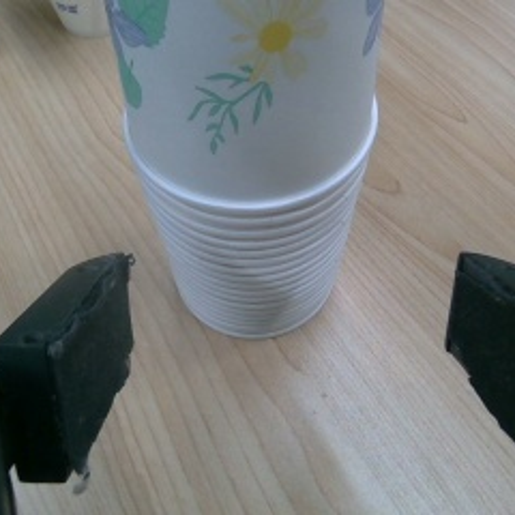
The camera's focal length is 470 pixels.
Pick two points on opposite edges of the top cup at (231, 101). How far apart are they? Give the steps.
True size: about 5.7 cm
Edge pixels: (127, 101), (372, 101)
Size in the image = 372 - 127 = 245 px
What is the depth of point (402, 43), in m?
0.290
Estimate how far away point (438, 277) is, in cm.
21.0
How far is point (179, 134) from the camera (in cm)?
10.3
